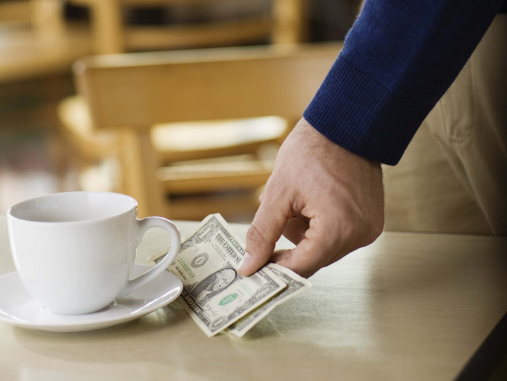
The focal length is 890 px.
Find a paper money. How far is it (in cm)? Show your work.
Location: (224, 282)
Edge pixels: (165, 251), (273, 308)
Apparent span = √((273 − 165)² + (308 − 251)²) = 122 px
Real span ≈ 9.0 cm
Distance = focal length × real span / apparent span = 890 × 9.0 / 122 = 65.7 cm
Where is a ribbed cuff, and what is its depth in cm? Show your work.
Location: (364, 114)
Edge pixels: (317, 91), (411, 137)
Apparent span = √((411 − 317)² + (137 − 91)²) = 105 px
Real span ≈ 7.8 cm
Distance = focal length × real span / apparent span = 890 × 7.8 / 105 = 66.1 cm
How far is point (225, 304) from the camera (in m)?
0.635
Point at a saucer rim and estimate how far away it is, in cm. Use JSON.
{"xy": [69, 324], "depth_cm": 59.7}
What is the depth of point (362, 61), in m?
0.658
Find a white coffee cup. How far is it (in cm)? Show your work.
Location: (80, 248)
Edge pixels: (11, 249), (178, 247)
Apparent span = √((178 − 11)² + (249 − 247)²) = 167 px
Real span ≈ 11.7 cm
Distance = focal length × real span / apparent span = 890 × 11.7 / 167 = 62.4 cm
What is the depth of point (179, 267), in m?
0.711
